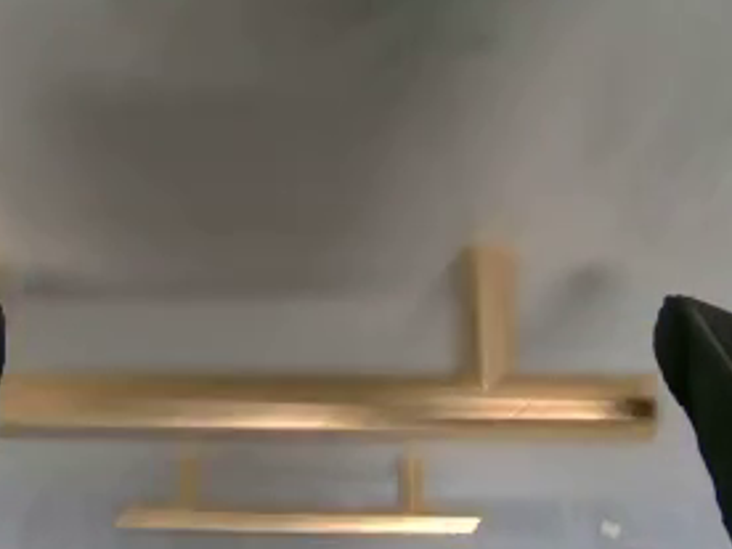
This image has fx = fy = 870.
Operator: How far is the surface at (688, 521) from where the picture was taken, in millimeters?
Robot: About 542 mm.
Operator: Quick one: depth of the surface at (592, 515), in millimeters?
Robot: About 539 mm.
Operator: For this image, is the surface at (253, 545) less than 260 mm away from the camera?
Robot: No.
